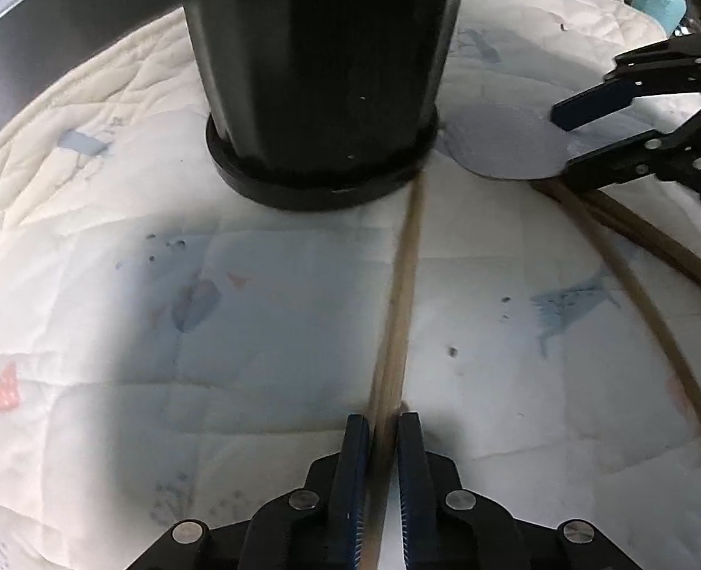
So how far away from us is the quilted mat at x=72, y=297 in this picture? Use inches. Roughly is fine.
6 in
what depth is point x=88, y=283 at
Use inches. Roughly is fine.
6 in
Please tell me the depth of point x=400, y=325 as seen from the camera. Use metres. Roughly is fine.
0.14 m
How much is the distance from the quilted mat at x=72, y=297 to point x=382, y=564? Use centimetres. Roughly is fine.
17 cm
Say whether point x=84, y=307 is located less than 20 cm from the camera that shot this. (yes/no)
Yes
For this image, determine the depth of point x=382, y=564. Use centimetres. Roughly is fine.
10 cm
